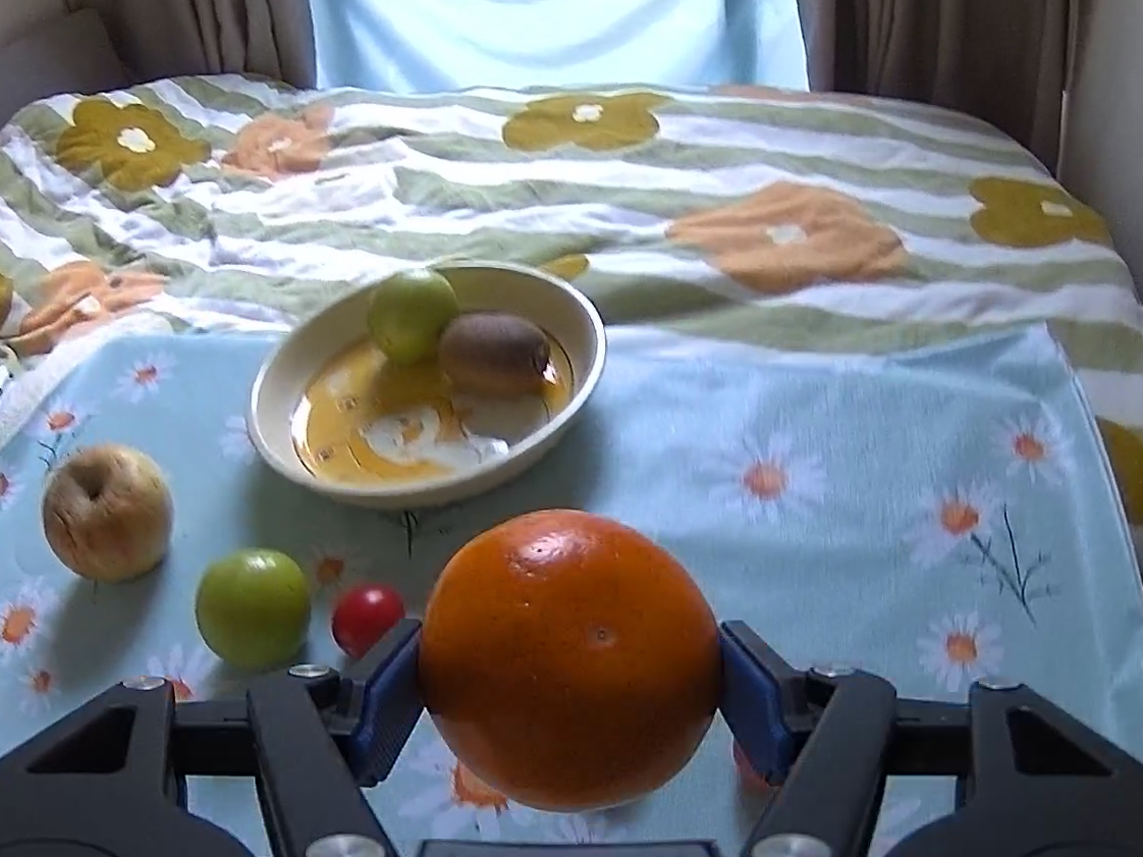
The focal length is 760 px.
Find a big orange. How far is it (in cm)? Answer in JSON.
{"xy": [568, 644], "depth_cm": 11.5}
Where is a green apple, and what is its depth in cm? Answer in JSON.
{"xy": [252, 607], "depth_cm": 29.5}
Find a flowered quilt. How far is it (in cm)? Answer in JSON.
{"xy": [778, 220], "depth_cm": 90.1}
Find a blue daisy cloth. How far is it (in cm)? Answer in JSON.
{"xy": [920, 520], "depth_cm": 33.9}
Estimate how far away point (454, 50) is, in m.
1.581
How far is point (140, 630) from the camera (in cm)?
33.9
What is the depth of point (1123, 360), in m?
0.613
